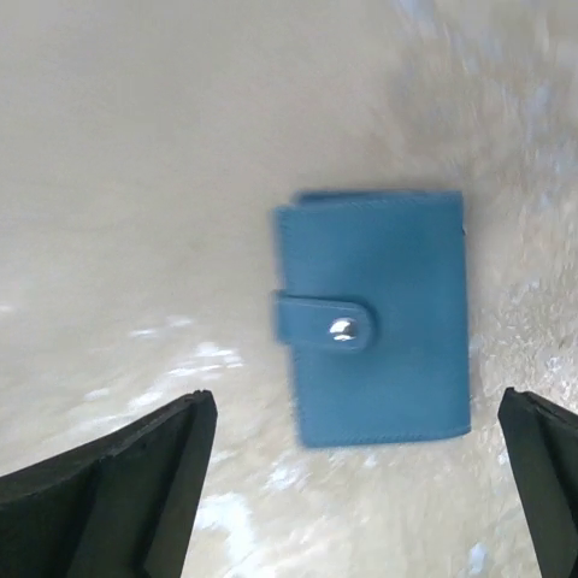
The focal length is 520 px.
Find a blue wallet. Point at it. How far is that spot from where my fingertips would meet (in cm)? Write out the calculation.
Where the fingertips would meet: pixel (359, 389), depth ≈ 14.8 cm
Blue wallet: pixel (372, 249), depth ≈ 21.7 cm
Ahead = object depth - fingertip depth = 21.7 - 14.8 = 6.9 cm
Right of the fingertips ≈ 0.5 cm
Down from the fingertips ≈ -4.5 cm
Total distance = √(ahead² + right² + down²) = √(6.9² + 0.5² + (-4.5)²) = 8.3 cm
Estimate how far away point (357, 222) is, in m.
0.22
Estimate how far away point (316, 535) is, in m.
0.25
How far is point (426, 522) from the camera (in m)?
0.25
